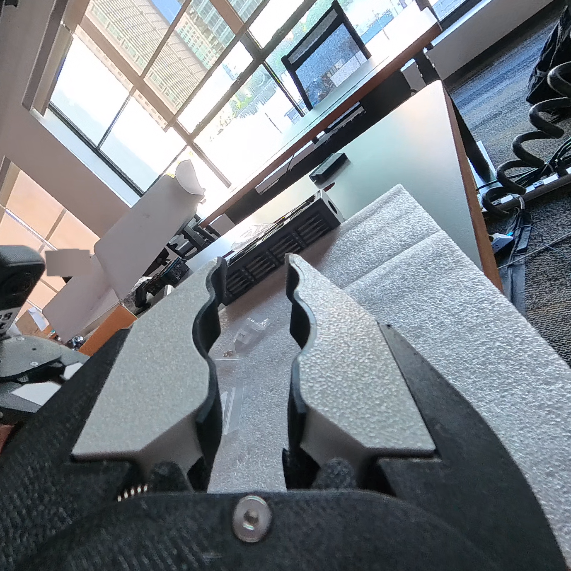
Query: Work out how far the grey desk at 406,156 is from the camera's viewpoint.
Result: 36.7 cm.
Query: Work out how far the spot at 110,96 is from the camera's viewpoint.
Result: 370.8 cm.
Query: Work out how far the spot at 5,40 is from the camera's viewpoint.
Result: 321.8 cm.
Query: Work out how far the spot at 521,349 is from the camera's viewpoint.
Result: 13.5 cm.
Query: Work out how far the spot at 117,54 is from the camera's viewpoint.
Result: 339.2 cm.
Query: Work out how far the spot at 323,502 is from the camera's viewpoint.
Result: 5.3 cm.
